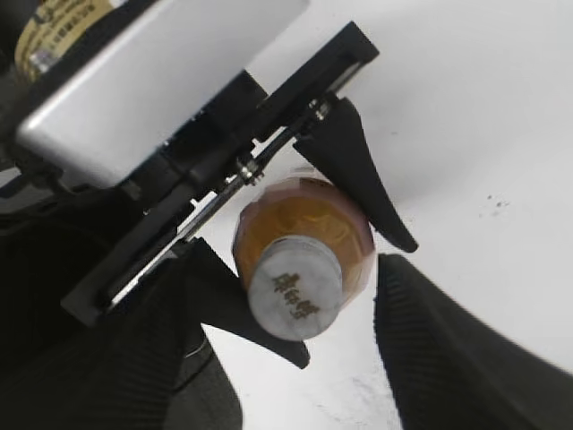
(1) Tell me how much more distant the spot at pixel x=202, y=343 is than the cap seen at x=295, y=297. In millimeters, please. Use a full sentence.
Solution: The depth of the spot at pixel x=202, y=343 minus the depth of the cap seen at x=295, y=297 comes out to 225 mm.
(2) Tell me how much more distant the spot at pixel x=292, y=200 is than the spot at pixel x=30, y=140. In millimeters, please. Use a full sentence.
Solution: The depth of the spot at pixel x=292, y=200 minus the depth of the spot at pixel x=30, y=140 comes out to 93 mm.
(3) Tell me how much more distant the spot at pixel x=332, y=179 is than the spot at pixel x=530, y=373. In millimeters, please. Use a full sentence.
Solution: The depth of the spot at pixel x=332, y=179 minus the depth of the spot at pixel x=530, y=373 comes out to 128 mm.
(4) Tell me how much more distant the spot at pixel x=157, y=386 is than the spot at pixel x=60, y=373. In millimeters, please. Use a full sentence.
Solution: The depth of the spot at pixel x=157, y=386 minus the depth of the spot at pixel x=60, y=373 comes out to 25 mm.
